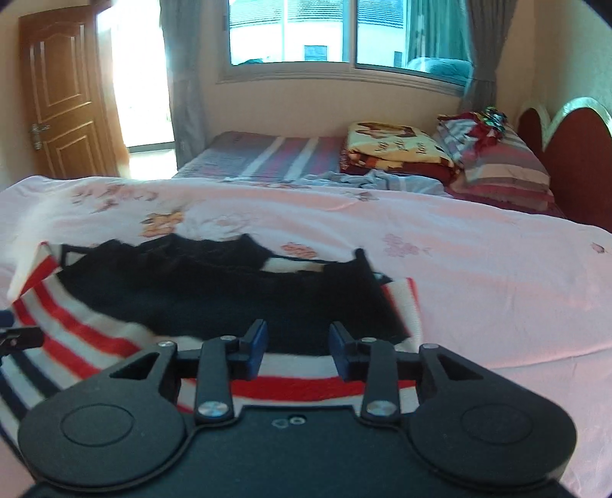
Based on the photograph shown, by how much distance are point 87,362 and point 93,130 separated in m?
2.491

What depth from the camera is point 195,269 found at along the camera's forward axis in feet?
0.879

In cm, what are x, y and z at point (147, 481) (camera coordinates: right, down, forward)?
(-2.7, 3.9, 3.3)

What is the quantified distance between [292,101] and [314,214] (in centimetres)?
154.6

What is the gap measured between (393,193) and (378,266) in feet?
0.547

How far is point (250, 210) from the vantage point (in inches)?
14.56

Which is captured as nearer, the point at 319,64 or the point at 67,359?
the point at 67,359

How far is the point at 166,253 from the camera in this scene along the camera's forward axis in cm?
29.0

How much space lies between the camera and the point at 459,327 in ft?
0.715

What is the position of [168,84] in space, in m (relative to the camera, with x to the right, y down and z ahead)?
(-0.884, -1.183, 1.498)

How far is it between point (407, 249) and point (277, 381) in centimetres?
21.0

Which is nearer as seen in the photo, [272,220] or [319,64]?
[272,220]

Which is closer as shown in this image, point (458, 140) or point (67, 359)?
point (67, 359)

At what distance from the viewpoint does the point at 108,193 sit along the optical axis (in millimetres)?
440

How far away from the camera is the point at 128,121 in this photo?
2290 mm

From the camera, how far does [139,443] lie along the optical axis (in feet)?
0.134

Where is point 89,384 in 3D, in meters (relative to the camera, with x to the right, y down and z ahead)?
(-0.056, 0.033, 0.055)

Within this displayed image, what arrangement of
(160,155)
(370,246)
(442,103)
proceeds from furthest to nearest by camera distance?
(160,155), (442,103), (370,246)

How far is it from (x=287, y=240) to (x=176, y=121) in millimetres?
1813

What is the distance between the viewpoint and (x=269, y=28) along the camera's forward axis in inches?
57.14

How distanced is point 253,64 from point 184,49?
478mm

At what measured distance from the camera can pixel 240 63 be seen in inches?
61.79

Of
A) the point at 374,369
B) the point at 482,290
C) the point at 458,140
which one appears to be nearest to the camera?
the point at 374,369
